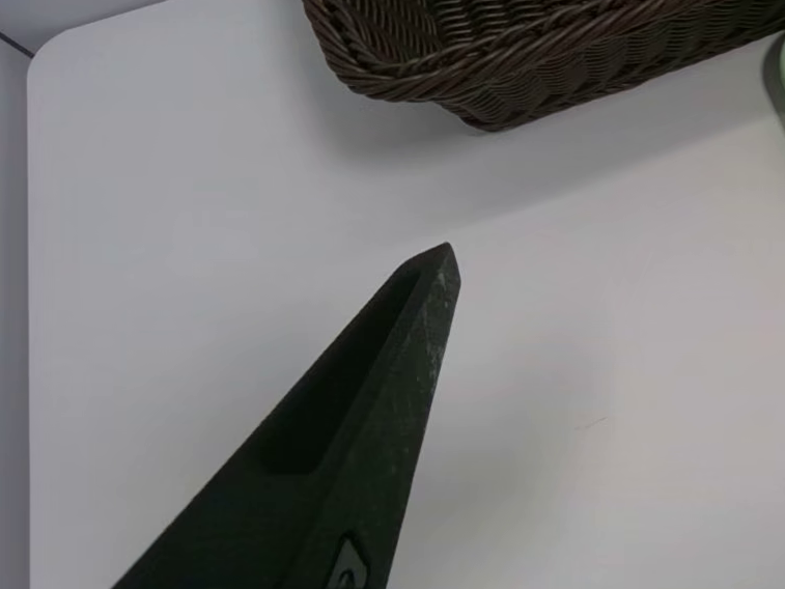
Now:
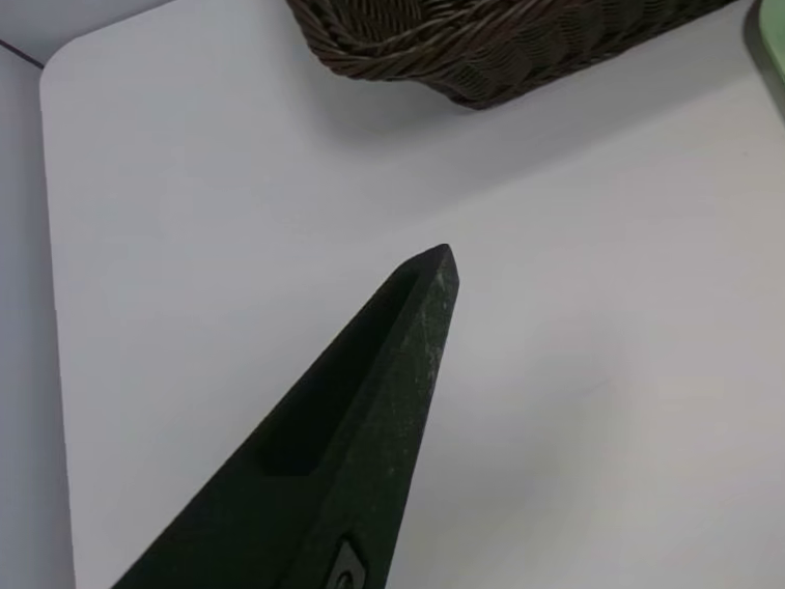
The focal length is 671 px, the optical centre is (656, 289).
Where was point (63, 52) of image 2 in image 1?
[55, 42]
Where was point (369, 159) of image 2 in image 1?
[374, 174]
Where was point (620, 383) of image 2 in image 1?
[624, 422]
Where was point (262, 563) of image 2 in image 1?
on the gripper
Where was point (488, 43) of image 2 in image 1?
[514, 71]
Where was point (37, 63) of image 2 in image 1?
[27, 52]
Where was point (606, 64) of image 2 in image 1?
[622, 95]
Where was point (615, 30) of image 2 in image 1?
[636, 63]
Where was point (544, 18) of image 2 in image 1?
[573, 49]
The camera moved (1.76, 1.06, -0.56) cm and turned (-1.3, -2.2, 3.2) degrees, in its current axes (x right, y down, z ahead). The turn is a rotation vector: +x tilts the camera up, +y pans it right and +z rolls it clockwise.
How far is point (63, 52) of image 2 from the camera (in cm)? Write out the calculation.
Same point in image 1: (55, 42)
Lens distortion: too large to triangulate
Depth ≈ 43.9 cm
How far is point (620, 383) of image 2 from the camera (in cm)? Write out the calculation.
Same point in image 1: (624, 422)
Lens distortion: small
Corrected for the turn = (624, 422) rotated by (1.3, 2.2, -3.2) degrees = (657, 407)
Parallax in x = 657 − 620 = 37 px
Pixels from centre = 657 − 656 = 1 px
Depth = (focal length × move right − pixels from centre × move ahead) ÷ parallax = (671 × 1.76 − 1 × (-0.56)) ÷ 37 = (1180.96 − (-0.56)) ÷ 37 = 1181.52 ÷ 37 = 31.9 cm
